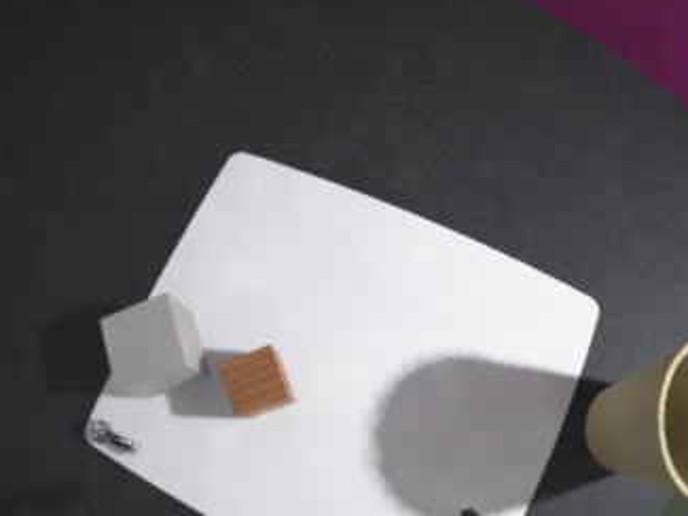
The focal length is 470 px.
estimated depth of the spot at pixel (458,295) (mm): 290
depth at the cube seen at (257,383) (mm): 243
est. distance the bolt seen at (111,436) to the cube seen at (257,383) (mm): 107
greater camera distance (the bolt seen at (111,436), the spot at pixel (492,223)): spot at pixel (492,223)
the spot at pixel (109,459) camera depth (mm): 257
the spot at pixel (487,453) depth estimate (mm): 254
